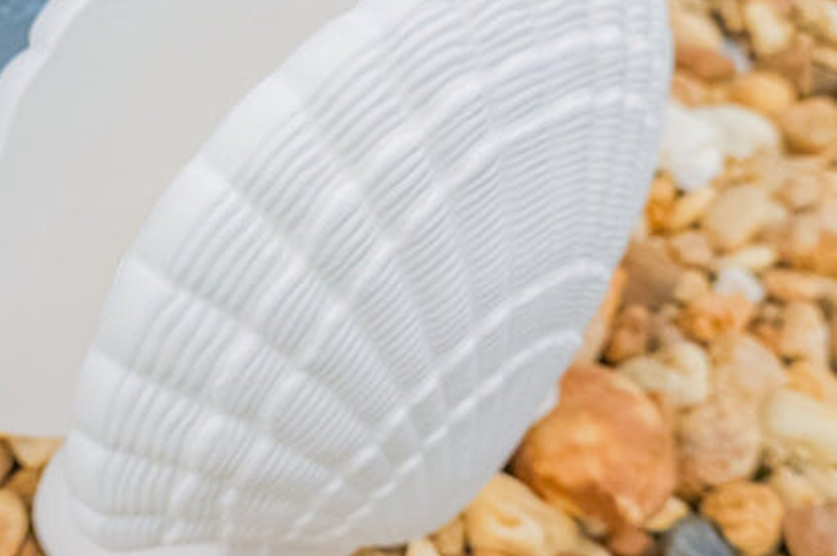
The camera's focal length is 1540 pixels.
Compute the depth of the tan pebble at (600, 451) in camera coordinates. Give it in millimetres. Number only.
330

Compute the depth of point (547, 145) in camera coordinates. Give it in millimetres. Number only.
247

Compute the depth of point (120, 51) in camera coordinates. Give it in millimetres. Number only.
277

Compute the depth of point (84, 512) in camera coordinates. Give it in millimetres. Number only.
242

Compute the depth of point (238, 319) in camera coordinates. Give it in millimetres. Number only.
225

